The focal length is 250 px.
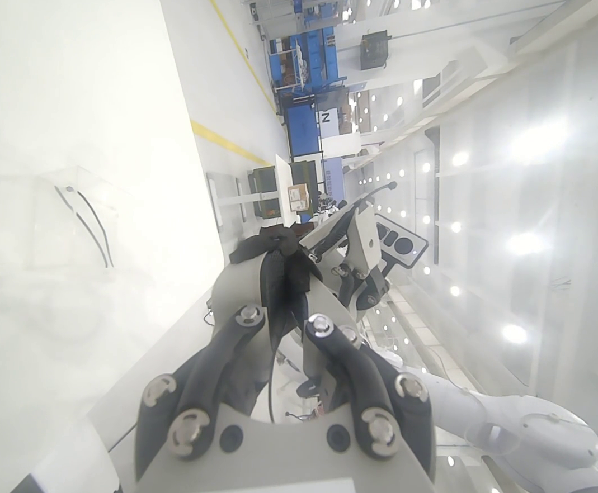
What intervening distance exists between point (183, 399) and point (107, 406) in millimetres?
1278

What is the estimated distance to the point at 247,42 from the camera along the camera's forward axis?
3879mm

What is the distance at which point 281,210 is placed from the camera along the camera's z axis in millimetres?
1989

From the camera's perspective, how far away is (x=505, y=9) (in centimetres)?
411.4

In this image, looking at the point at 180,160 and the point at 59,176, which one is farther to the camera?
the point at 180,160

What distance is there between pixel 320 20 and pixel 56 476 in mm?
6363

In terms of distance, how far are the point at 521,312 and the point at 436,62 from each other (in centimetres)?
472.1

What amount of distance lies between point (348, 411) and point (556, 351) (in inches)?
202.88

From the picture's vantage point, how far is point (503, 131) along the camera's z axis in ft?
14.372

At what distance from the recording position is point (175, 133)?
46.9 cm

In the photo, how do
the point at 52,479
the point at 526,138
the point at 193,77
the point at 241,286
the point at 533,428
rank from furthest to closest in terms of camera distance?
the point at 526,138 → the point at 193,77 → the point at 52,479 → the point at 533,428 → the point at 241,286

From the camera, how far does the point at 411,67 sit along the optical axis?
5.152 meters

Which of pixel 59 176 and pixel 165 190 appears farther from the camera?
pixel 165 190

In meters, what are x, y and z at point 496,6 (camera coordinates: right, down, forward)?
(3.039, -3.673, 4.201)

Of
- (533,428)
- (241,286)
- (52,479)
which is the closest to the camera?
(241,286)

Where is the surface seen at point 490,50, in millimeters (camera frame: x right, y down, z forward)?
(3117, -3175, 4400)

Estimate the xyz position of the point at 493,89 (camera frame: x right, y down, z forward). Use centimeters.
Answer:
(332.7, -266.6, 458.7)

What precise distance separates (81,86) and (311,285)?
365 mm

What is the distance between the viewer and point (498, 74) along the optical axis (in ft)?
14.595

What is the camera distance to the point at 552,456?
0.357 m

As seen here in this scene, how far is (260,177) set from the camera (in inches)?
124.91

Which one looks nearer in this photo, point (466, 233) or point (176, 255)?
point (176, 255)

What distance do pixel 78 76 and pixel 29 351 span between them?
291mm
